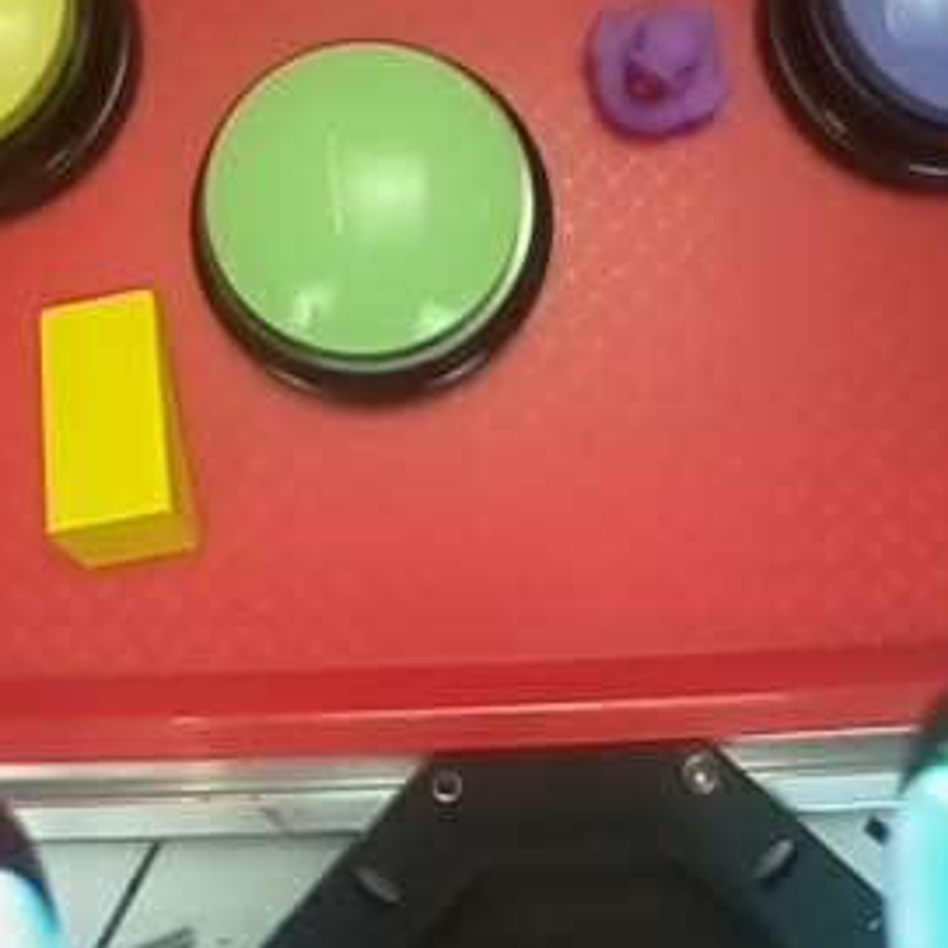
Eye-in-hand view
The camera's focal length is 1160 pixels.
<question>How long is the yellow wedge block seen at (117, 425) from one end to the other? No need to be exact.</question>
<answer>62 mm</answer>
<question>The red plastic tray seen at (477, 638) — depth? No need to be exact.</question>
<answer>279 mm</answer>
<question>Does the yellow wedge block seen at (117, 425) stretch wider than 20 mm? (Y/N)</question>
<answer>Y</answer>
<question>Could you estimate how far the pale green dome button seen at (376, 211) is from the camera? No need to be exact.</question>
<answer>257 mm</answer>
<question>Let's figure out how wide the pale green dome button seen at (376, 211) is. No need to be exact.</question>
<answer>81 mm</answer>
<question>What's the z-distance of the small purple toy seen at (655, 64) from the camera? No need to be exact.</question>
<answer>265 mm</answer>
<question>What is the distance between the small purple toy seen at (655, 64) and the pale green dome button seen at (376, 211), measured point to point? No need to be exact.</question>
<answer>73 mm</answer>
